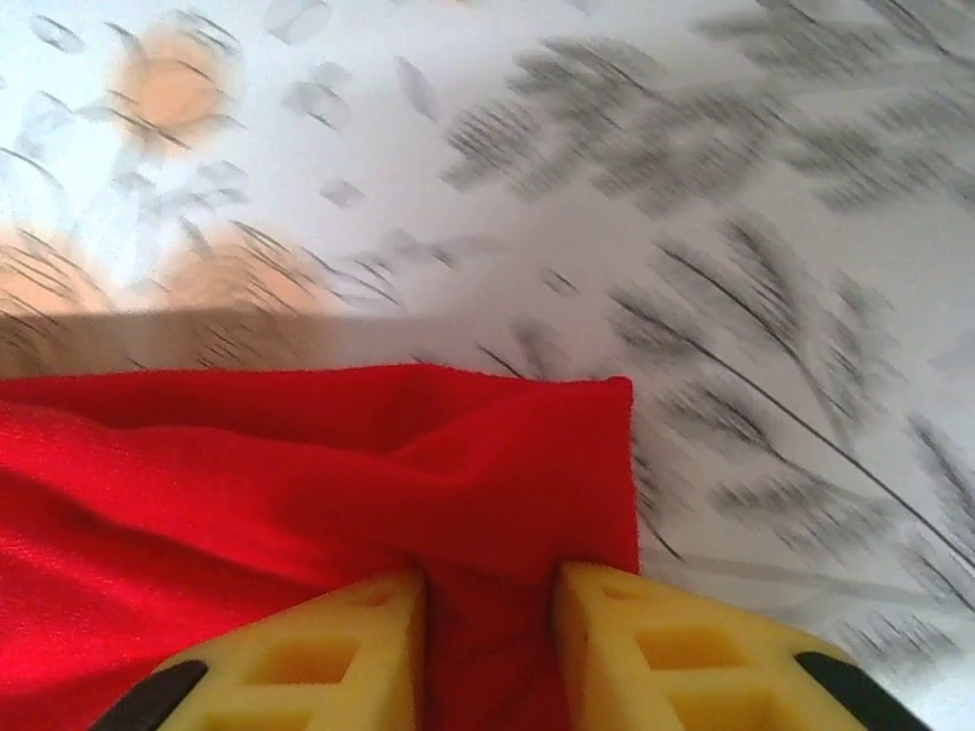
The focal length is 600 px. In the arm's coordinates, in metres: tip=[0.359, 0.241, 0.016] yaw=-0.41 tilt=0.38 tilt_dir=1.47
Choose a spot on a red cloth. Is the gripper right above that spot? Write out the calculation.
Red cloth: pixel (180, 506)
Where the gripper would land: (499, 591)
Gap right in the image: about -0.047 m
Gap up in the image: about 0.016 m
Image right, in the arm's axes = (cos(yaw), sin(yaw)) = (cos(-0.41), sin(-0.41)) = (0.917, -0.399)
Image up, in the arm's axes = (-sin(yaw), cos(yaw)) = (0.399, 0.917)
Move = gap right * image right + gap up * image up = -0.047 * (0.917, -0.399) + 0.016 * (0.399, 0.917) = (-0.037, 0.033) m
Goal = tip + move = (0.359, 0.241) + (-0.037, 0.033) = (0.322, 0.274) m
Length of the move = sqrt((-0.037)^2 + 0.033^2) = 0.050 m
Lined up (within 0.02 m)? 0.050 >= 0.02, so no
